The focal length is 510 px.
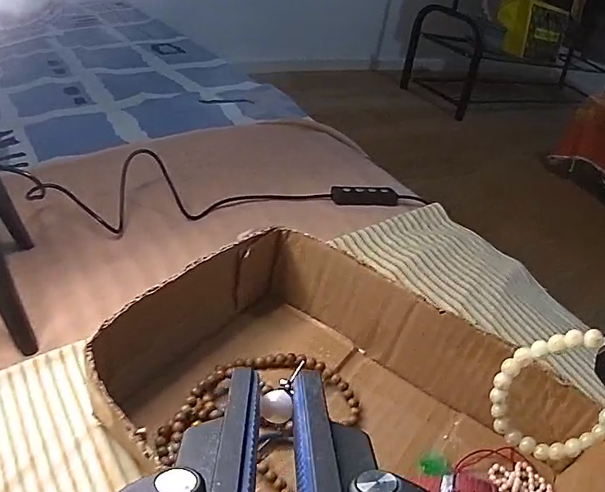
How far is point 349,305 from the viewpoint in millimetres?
329

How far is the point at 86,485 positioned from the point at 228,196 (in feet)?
1.01

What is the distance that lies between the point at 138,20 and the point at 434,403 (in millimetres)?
1148

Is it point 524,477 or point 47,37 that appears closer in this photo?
point 524,477

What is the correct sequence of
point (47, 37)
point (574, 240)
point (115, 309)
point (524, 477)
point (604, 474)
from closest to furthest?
point (604, 474) → point (524, 477) → point (115, 309) → point (47, 37) → point (574, 240)

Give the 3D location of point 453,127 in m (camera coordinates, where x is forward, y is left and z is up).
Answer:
(1.700, -0.539, 0.420)

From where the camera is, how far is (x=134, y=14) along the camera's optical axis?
3.818ft

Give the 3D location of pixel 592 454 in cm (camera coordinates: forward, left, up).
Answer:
(24.6, -17.5, -12.2)

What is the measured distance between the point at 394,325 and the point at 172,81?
0.61 meters

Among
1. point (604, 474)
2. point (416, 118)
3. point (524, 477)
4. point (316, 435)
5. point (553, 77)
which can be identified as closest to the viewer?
point (316, 435)

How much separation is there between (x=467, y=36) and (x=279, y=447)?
79.35 inches

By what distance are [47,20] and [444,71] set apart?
1869 mm

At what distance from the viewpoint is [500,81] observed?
2331 mm

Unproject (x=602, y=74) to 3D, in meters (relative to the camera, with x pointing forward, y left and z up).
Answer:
(2.619, -1.887, 1.067)

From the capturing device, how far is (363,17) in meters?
1.95

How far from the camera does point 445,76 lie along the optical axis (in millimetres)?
2174

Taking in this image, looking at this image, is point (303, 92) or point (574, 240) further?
point (303, 92)

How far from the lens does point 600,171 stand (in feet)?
4.70

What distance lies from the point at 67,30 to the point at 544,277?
4.004 feet

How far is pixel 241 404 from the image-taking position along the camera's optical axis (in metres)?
0.11

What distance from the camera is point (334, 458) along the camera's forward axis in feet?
0.28

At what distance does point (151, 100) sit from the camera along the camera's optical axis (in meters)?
0.69
